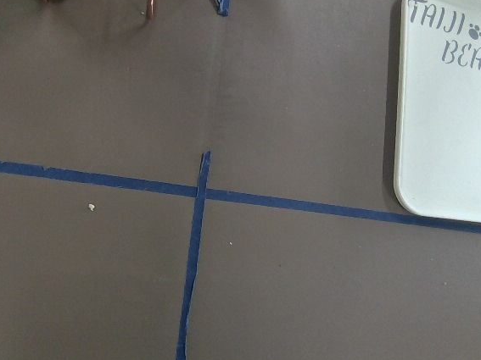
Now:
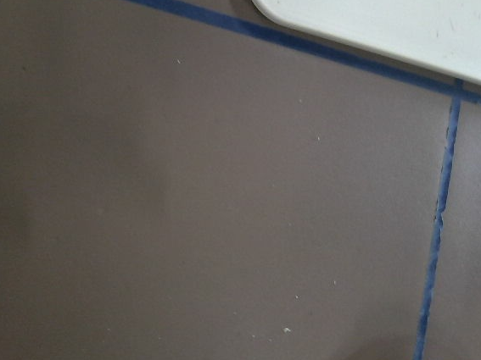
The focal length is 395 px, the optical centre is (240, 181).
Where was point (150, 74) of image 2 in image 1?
[344, 256]
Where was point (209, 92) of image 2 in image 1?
[377, 262]
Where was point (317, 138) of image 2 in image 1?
[443, 282]
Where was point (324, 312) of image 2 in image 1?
out of view
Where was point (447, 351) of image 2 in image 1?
out of view
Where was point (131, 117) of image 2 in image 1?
[335, 285]
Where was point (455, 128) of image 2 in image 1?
out of view
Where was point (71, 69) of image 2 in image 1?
[303, 260]
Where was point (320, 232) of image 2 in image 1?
[449, 345]
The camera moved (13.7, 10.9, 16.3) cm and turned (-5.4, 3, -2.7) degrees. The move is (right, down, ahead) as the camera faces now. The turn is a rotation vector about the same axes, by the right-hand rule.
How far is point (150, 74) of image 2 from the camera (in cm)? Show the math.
Same point in image 1: (344, 256)
Lens distortion: small
Corrected for the turn = (344, 256) rotated by (5.4, -3, 2.7) degrees = (318, 222)
Disparity in x = 318 - 150 = 168 px
Pixels from centre = 318 - 240 = 78 px
Depth = (focal length * move right - pixels from centre * move ahead) / disparity = (395 * 13.7 - 78 * 16.3) / 168 = (5411.5 - 1271.4) / 168 = 4140.1 / 168 = 24.6 cm
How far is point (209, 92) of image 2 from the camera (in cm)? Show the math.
Same point in image 1: (377, 262)
Lens distortion: small
Corrected for the turn = (377, 262) rotated by (5.4, -3, 2.7) degrees = (349, 229)
Disparity in x = 349 - 209 = 140 px
Pixels from centre = 349 - 240 = 109 px
Depth = (focal length * move right - pixels from centre * move ahead) / disparity = (395 * 13.7 - 109 * 16.3) / 140 = (5411.5 - 1776.7) / 140 = 3634.8 / 140 = 26.0 cm
